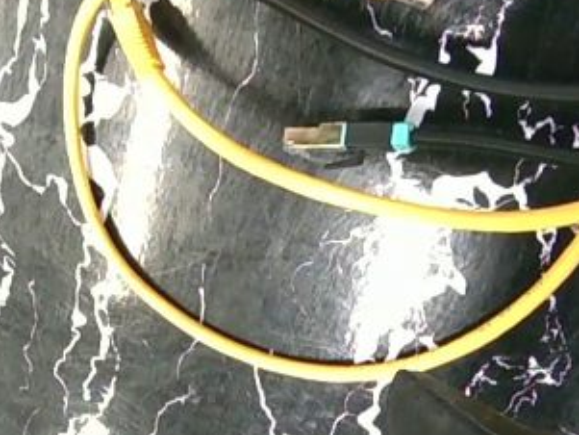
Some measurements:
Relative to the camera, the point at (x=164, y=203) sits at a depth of 29.6 centimetres.
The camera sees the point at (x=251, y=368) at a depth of 30.5 centimetres.
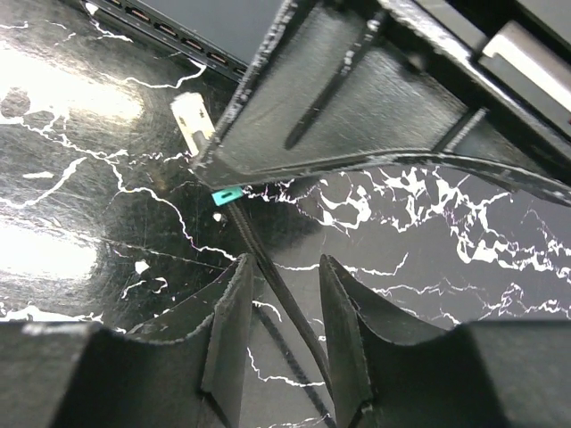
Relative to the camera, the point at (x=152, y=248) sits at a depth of 18.6 centimetres.
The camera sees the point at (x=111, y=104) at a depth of 18.1 centimetres.
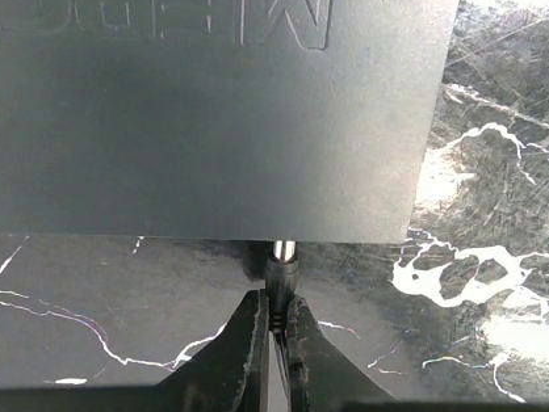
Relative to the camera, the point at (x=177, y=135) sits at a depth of 10.7 centimetres.
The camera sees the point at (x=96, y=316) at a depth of 16.0 centimetres.
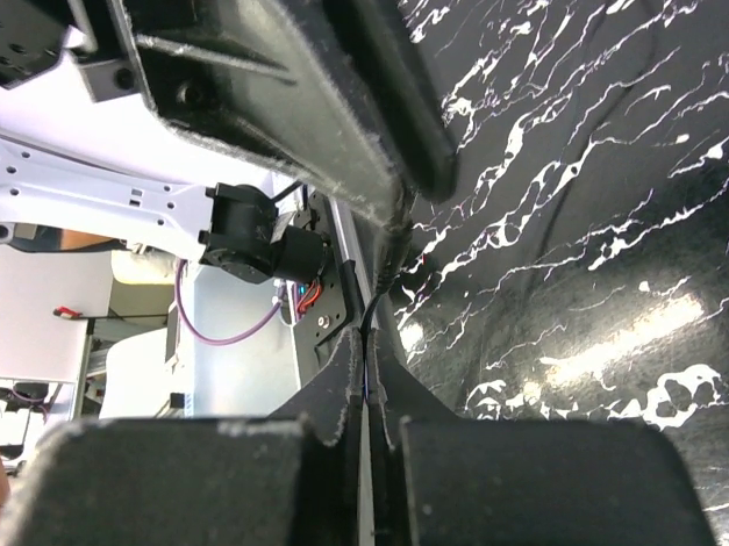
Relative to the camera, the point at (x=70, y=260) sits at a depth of 221.4 centimetres.
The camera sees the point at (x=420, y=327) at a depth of 40.0 centimetres.
